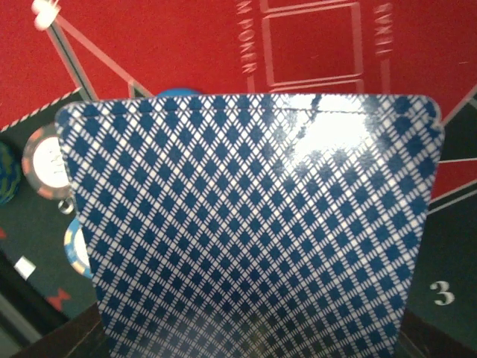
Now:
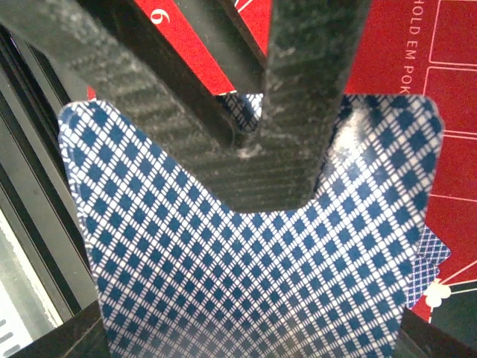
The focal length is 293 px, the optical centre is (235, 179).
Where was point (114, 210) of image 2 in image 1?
moved
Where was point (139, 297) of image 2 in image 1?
moved
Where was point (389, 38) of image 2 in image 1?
out of view
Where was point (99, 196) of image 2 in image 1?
moved
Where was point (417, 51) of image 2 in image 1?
[250, 2]
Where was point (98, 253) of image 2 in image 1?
moved
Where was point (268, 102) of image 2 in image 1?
moved
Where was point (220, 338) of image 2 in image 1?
moved
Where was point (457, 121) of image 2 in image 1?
[307, 69]
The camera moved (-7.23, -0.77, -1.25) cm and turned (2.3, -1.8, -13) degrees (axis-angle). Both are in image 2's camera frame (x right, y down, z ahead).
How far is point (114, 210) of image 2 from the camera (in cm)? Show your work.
Same point in image 1: it moved, so can't triangulate
Depth by eye ≈ 5.8 cm
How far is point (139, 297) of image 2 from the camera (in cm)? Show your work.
Same point in image 1: it moved, so can't triangulate
Depth by eye ≈ 6.2 cm
